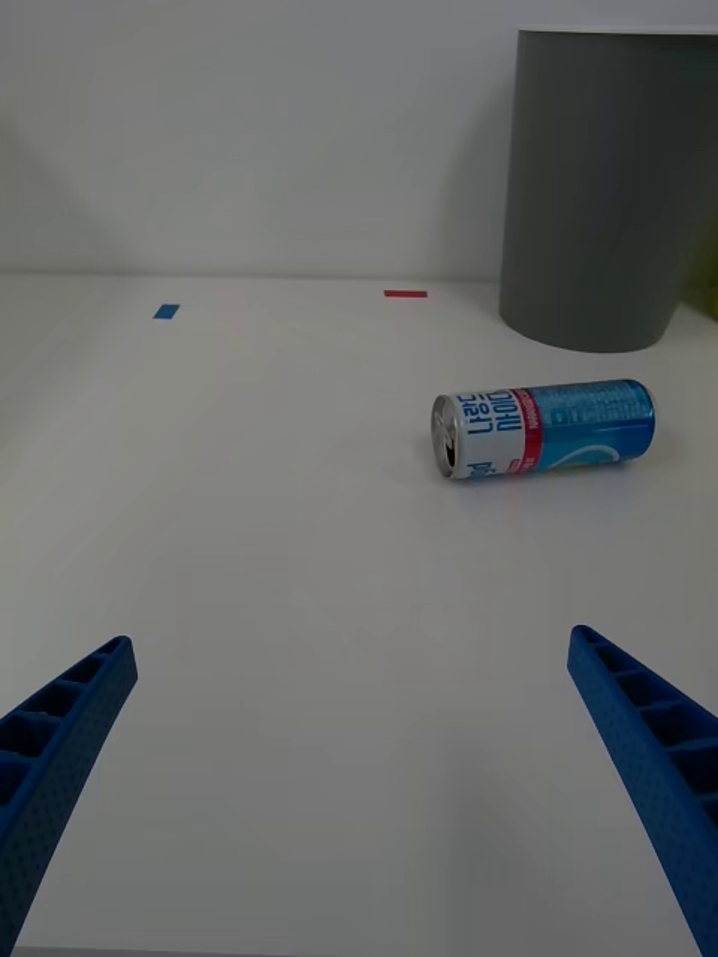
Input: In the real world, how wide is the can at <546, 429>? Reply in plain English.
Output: The width across the can at <546, 429> works out to 53 mm.
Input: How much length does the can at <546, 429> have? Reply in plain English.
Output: Tip to tip, the can at <546, 429> measures about 138 mm.
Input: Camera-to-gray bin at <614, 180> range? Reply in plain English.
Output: The camera sees the gray bin at <614, 180> at a depth of 426 mm.
